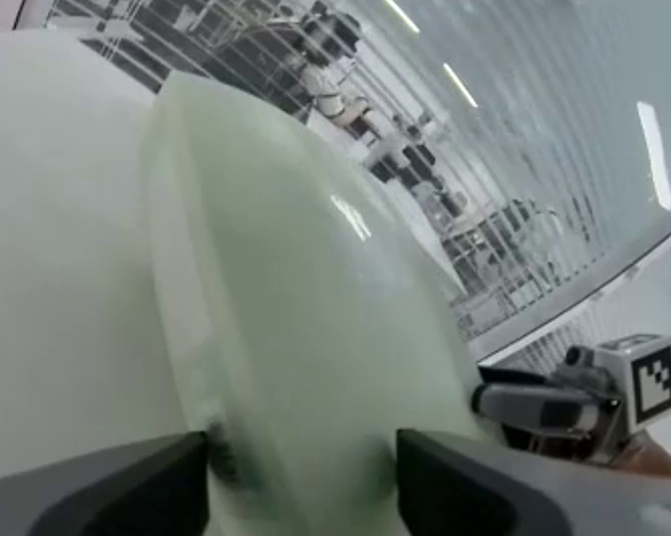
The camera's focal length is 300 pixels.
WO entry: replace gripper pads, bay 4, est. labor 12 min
**Measure how much further back the point at (543, 194) is relative to the point at (319, 524). Tell me briefly.**
My estimate is 0.421 m.

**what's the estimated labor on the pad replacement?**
12 min

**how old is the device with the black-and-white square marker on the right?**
Can't tell its age from a photo.

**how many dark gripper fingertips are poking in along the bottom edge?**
There are two dark fingertips at the bottom edge.

**Can you estimate how far the point at (101, 202) is from the point at (516, 134)? Tell me briefly.**
Approximately 0.547 m.

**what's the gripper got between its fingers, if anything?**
It looks to be holding a glossy, pale green object.

**Can you tell how far the spot at (301, 321) is from the camera? Tell me briefly.**
The camera is 0.100 m from the spot at (301, 321).

